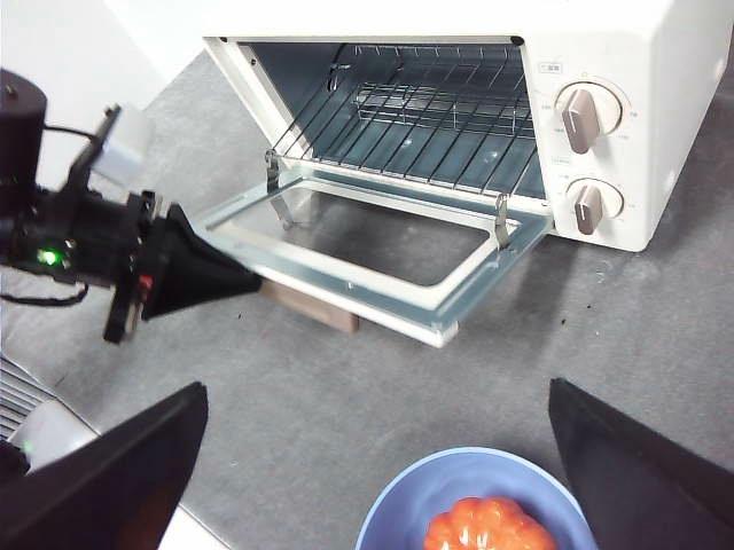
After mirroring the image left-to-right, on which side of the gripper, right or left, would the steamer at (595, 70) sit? Left.
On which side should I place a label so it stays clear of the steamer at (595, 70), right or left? Left.
